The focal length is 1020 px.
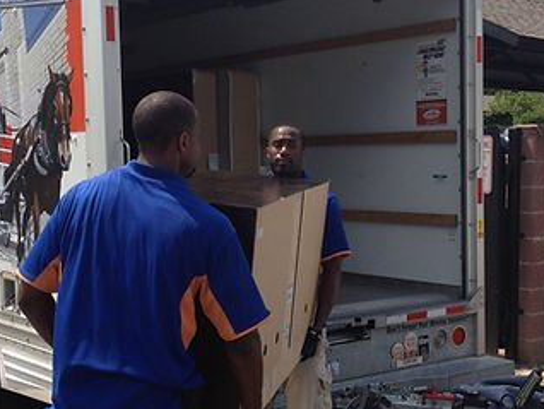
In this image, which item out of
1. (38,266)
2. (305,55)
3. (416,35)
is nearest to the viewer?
(38,266)

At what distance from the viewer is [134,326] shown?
2.77 meters

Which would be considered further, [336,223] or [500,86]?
[500,86]

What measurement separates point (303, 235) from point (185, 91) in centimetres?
392

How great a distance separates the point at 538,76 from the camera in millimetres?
18179

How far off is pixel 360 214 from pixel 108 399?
421cm

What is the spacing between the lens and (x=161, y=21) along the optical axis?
846 centimetres

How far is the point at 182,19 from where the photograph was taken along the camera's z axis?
8354 millimetres

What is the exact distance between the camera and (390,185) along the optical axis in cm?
654

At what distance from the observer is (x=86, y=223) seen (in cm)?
286

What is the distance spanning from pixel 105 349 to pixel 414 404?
253 cm

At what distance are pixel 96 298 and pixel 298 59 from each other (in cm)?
474

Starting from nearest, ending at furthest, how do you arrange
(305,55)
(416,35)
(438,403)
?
(438,403)
(416,35)
(305,55)

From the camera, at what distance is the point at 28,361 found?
519 centimetres

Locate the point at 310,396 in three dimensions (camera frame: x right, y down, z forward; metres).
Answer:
(0.17, 0.84, 4.42)

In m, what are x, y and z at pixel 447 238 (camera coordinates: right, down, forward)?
(1.06, 0.21, 6.08)

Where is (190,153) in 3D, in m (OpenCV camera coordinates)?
(-0.24, -0.15, 2.99)

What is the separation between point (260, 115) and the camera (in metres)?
7.70

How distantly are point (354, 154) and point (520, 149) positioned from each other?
1.50 metres

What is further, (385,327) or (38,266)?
(385,327)

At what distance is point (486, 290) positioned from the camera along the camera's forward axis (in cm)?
767

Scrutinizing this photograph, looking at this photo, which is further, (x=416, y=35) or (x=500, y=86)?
(x=500, y=86)

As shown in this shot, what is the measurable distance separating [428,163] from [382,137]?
48 centimetres
